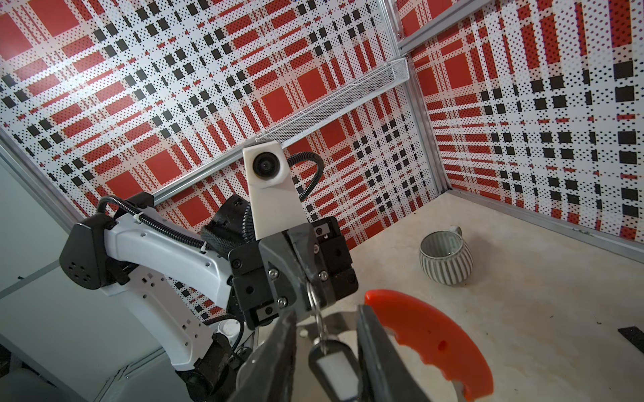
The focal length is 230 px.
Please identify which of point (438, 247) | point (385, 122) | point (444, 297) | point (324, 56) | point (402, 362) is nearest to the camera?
point (402, 362)

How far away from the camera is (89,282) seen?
31.3 centimetres

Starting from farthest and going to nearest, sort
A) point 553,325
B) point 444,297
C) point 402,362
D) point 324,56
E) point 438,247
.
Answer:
1. point 324,56
2. point 438,247
3. point 444,297
4. point 553,325
5. point 402,362

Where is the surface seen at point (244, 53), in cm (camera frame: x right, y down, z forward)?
(-22.2, -36.3, 61.0)

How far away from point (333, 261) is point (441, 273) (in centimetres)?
34.6

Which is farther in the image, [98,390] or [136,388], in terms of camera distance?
[98,390]

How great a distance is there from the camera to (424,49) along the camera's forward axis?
2.015 ft

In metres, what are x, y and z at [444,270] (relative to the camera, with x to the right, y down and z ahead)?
(0.237, 0.139, 0.450)

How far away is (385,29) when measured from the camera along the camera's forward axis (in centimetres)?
66.5

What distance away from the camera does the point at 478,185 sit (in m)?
0.692

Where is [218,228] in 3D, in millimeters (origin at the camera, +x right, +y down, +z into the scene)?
(-123, 35, 257)

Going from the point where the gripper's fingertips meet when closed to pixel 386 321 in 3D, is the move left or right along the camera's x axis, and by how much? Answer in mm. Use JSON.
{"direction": "right", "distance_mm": 34}

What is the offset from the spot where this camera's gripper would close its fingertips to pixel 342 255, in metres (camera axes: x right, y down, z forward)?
(0.017, 0.001, 0.116)

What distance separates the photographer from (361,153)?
74.9 cm

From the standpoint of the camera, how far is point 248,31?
0.600m

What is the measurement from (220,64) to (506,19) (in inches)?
25.41

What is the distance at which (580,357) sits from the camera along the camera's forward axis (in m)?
0.299

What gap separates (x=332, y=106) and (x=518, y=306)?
58.8 cm

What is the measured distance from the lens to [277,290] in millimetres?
173

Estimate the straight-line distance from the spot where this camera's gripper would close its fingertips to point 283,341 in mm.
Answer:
27

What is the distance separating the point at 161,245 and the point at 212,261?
0.249 feet

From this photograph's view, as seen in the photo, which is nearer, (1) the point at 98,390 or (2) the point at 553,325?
(2) the point at 553,325

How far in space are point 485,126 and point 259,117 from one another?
606 mm

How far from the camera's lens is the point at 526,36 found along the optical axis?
15.73 inches

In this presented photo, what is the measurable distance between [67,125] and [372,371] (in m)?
0.867

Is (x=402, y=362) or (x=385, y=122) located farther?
(x=385, y=122)

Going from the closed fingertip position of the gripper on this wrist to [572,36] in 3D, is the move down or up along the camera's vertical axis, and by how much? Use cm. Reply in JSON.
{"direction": "up", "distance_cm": 28.4}
